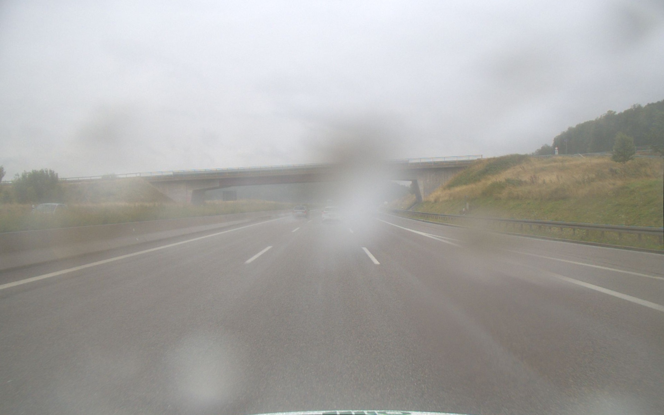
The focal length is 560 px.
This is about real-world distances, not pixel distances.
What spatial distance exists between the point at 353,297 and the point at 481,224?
34.9 metres

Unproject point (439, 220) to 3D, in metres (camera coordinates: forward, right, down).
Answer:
(56.79, 10.38, 1.57)

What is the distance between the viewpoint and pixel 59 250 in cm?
1469

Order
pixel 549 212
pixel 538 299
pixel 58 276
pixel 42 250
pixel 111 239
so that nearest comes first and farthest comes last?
pixel 538 299, pixel 58 276, pixel 42 250, pixel 111 239, pixel 549 212

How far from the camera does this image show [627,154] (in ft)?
180

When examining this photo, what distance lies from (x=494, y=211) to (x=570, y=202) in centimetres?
1228

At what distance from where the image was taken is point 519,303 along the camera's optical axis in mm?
8985

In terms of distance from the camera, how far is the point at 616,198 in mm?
33280

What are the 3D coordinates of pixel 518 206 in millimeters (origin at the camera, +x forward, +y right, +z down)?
(45656, 14790, 229)

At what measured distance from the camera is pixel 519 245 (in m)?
22.6

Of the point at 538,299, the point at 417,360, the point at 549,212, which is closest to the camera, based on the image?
the point at 417,360

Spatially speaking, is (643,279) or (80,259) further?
(80,259)

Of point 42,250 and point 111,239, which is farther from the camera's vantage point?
point 111,239

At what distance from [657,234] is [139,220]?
2095 centimetres

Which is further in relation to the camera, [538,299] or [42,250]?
[42,250]

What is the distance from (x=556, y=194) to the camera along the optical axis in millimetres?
41305

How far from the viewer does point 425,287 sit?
10.8 metres

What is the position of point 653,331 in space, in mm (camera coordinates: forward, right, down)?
(7018, 3973, 1524)

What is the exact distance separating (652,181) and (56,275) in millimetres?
32492

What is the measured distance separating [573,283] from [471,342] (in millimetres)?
6201

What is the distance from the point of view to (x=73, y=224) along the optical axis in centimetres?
1635

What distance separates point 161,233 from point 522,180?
146 feet

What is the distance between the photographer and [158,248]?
1951cm
